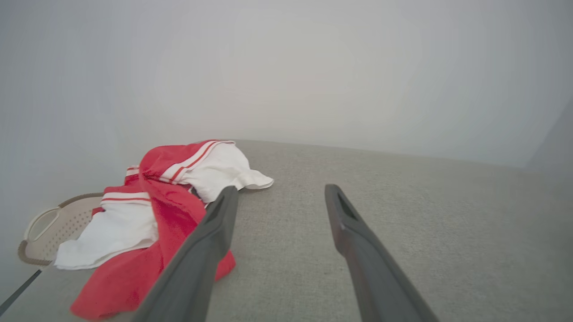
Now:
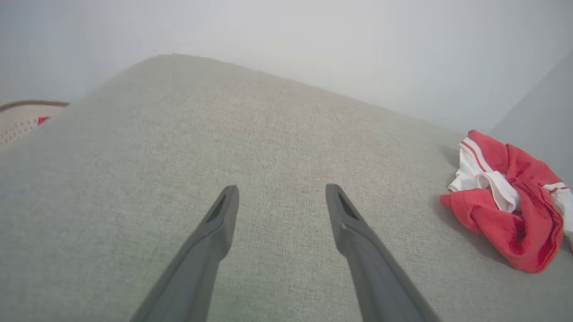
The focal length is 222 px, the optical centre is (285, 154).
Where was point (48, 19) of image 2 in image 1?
[101, 125]
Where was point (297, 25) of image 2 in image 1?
[305, 94]
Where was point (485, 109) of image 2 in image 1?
[524, 132]
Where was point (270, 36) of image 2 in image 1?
[283, 107]
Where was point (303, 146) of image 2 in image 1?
[321, 217]
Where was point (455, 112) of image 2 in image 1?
[490, 141]
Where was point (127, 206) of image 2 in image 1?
hidden
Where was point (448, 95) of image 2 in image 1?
[477, 126]
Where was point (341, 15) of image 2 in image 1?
[344, 77]
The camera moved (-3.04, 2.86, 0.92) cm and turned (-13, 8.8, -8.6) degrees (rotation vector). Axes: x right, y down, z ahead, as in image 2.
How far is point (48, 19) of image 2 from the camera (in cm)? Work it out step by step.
In image 1: (101, 125)
Lens distortion: too large to triangulate
Depth by eye ≈ 57.6 cm
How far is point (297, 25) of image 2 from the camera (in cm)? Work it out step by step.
In image 1: (305, 94)
Lens distortion: small
Corrected for the turn = (305, 94) rotated by (13, -8.8, 8.6) degrees = (285, 37)
Shift in x = 285 − 297 = -12 px
Pixels from centre = 285 − 285 = 0 px
Depth = (focal length × move right − pixels from centre × move ahead) / shift = (222 × (-3.04) − 0 × 0.92) / (-12) = (-674.88 − 0) / (-12) = -674.88 / (-12) = 56.2 cm
